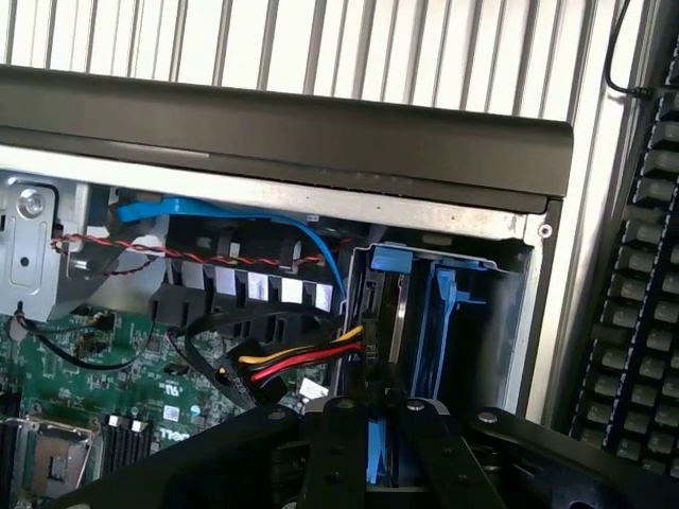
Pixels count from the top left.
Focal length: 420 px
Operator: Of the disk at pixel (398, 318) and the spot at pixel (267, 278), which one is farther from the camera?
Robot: The spot at pixel (267, 278) is further.
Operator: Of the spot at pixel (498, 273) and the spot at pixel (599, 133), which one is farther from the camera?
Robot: The spot at pixel (599, 133) is further.
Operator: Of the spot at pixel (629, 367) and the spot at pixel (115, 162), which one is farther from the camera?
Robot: The spot at pixel (629, 367) is further.
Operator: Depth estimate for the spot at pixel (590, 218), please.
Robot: It's roughly 31.5 centimeters from the lens.
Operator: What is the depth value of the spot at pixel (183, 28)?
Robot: Its depth is about 35.4 centimeters.
